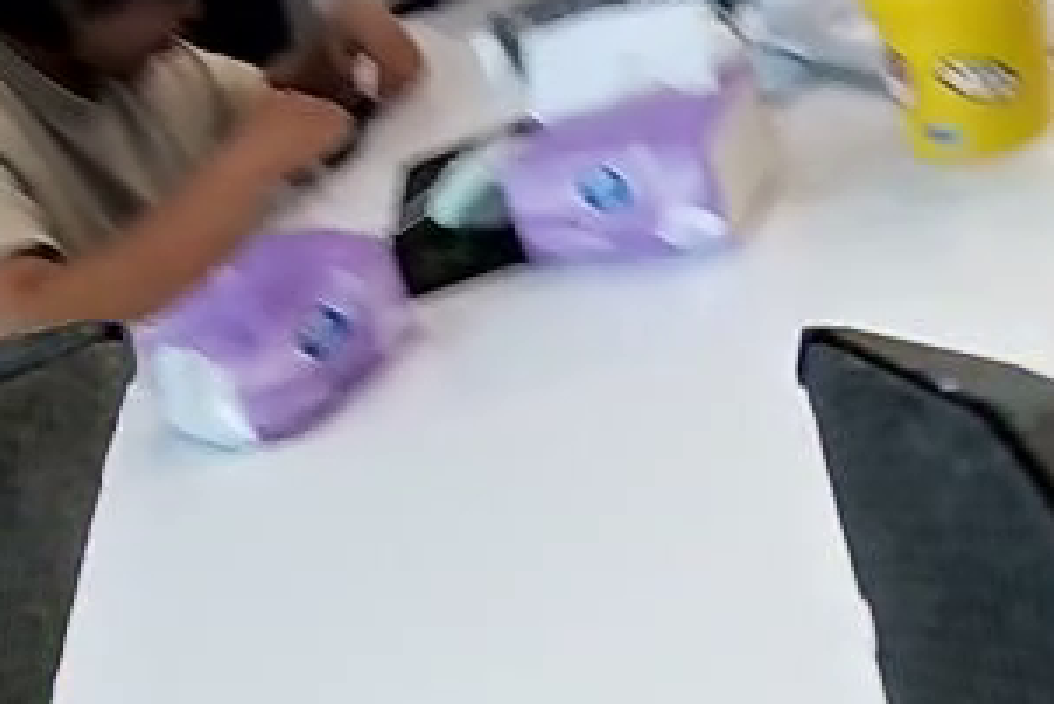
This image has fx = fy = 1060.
The purple pack at (271, 344) has a depth from the camera of 51.7 cm.
From the image, the width of the purple pack at (271, 344) is estimated at 9.1 cm.
Lengthwise, the purple pack at (271, 344) comes in at around 14.0 cm.
